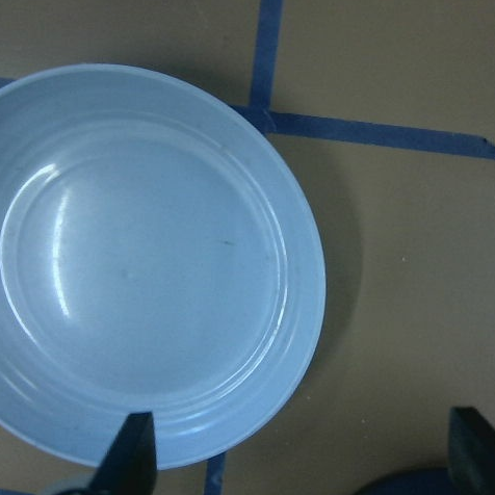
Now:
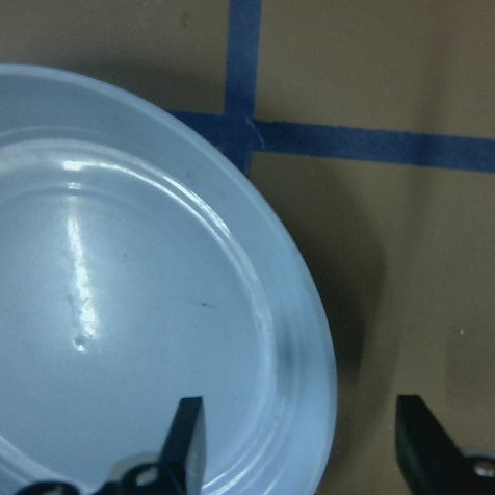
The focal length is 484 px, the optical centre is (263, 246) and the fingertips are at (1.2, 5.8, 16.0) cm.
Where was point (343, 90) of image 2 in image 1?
[331, 94]
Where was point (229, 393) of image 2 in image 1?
[241, 309]
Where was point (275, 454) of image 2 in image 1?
[273, 355]
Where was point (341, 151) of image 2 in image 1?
[328, 134]
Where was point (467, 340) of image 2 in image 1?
[407, 265]
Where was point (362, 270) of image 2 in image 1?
[338, 218]
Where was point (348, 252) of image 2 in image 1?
[330, 205]
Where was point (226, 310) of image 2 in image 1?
[243, 246]
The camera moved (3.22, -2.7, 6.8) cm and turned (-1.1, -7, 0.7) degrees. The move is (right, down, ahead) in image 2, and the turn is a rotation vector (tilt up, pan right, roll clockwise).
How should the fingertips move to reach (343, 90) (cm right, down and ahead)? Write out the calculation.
Match in image 1: (331, 94)
Lens distortion: small
Corrected for the turn = (331, 94) rotated by (1.1, 7, -0.7) degrees = (391, 79)
Parallax in x = 391 - 343 = 48 px
Pixels from centre = 391 - 263 = 128 px
Depth = (focal length × move right - pixels from centre × move ahead) / parallax = (484 × 3.22 - 128 × 6.8) / 48 = (1558.48 - 870.4) / 48 = 688.08 / 48 = 14.3 cm
Right of the camera = (x - centre x) × depth / focal length = (343 - 263) × 14.3 / 484 = 2.4 cm
Down from the camera = (y - centre y) × depth / focal length = (90 - 246) × 14.3 / 484 = -4.6 cm
Offset = (right, down, depth) - fingertips = (2.4, -4.6, 14.3) - (1.2, 5.8, 16.0) = (1.2, -10.4, -1.7) cm
Between the fingers? no
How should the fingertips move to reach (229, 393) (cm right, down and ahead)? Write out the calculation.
Match in image 1: (241, 309)
Lens distortion: small
Corrected for the turn = (241, 309) rotated by (1.1, 7, -0.7) degrees = (301, 300)
Parallax in y = 300 - 393 = -93 px
Pixels from centre = 300 - 246 = 54 px
Depth = (focal length × move down - pixels from centre × move ahead) / parallax = (484 × (-2.7) - 54 × 6.8) / (-93) = (-1306.8 - 367.2) / (-93) = -1674 / (-93) = 18.0 cm
Right of the camera = (x - centre x) × depth / focal length = (229 - 263) × 18.0 / 484 = -1.3 cm
Down from the camera = (y - centre y) × depth / focal length = (393 - 246) × 18.0 / 484 = 5.5 cm
Offset = (right, down, depth) - fingertips = (-1.3, 5.5, 18.0) - (1.2, 5.8, 16.0) = (-2.5, -0.3, 2.0) cm
Between the fingers? no
